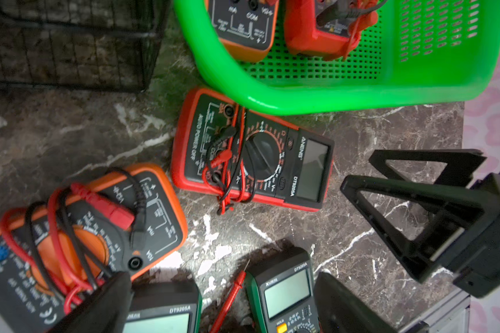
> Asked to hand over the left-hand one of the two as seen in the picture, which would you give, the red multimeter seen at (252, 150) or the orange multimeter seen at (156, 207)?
the orange multimeter
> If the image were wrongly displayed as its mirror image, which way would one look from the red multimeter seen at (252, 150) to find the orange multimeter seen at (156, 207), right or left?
right
